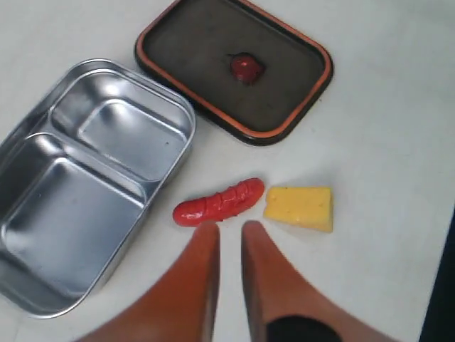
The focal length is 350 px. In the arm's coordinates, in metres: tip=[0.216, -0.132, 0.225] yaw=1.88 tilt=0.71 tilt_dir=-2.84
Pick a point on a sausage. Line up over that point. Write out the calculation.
Sausage: pixel (218, 206)
Going straight down, the gripper lands at: (227, 272)
Gap right in the image ≈ -0.009 m
Gap up in the image ≈ 0.058 m
Image right, in the arm's axes = (cos(yaw), sin(yaw)) = (cos(1.88), sin(1.88)) = (-0.304, 0.953)
Image up, in the arm's axes = (-sin(yaw), cos(yaw)) = (-0.953, -0.304)
Move = gap right × image right + gap up × image up = -0.009 × (-0.304, 0.953) + 0.058 × (-0.953, -0.304) = (-0.053, -0.026) m
New position = tip + move = (0.216, -0.132) + (-0.053, -0.026) = (0.163, -0.158) m
Length of the move = √((-0.053)² + (-0.026)²) = 0.059 m
Lined up before moving (within 0.02 m)? 0.059 ≥ 0.02, so no
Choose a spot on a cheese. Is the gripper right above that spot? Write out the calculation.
Cheese: pixel (302, 206)
Going straight down, the gripper lands at: (227, 272)
Gap right in the image ≈ 0.070 m
Gap up in the image ≈ 0.058 m
Image right, in the arm's axes = (cos(yaw), sin(yaw)) = (cos(1.88), sin(1.88)) = (-0.304, 0.953)
Image up, in the arm's axes = (-sin(yaw), cos(yaw)) = (-0.953, -0.304)
Move = gap right × image right + gap up × image up = 0.070 × (-0.304, 0.953) + 0.058 × (-0.953, -0.304) = (-0.077, 0.049) m
New position = tip + move = (0.216, -0.132) + (-0.077, 0.049) = (0.139, -0.083) m
Length of the move = √((-0.077)² + 0.049²) = 0.091 m
Lined up (within 0.02 m)? 0.091 ≥ 0.02, so no
